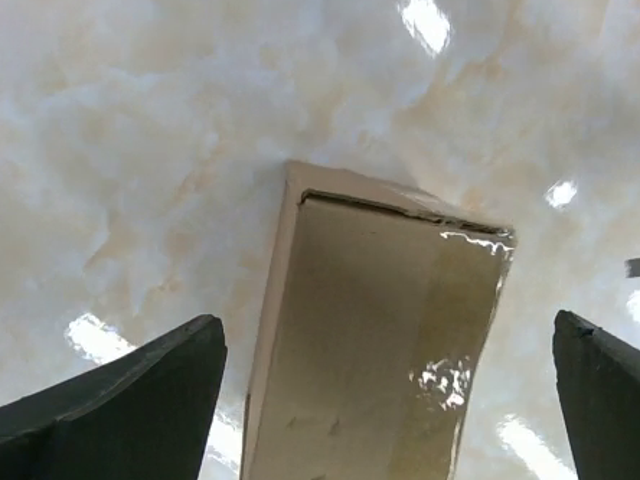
How do the surface at (297, 352) and the surface at (227, 271) compare, which is closer to the camera?
The surface at (297, 352)
Depth to the surface at (129, 80), please. [mm]
Around 231 mm
Distance of the surface at (590, 307) from the lens? [mm]
Around 273 mm
How far away from the viewer does the surface at (449, 199) sit? [mm]
Around 254 mm
Compute the depth of the surface at (614, 130) in camera coordinates. [mm]
Around 255 mm
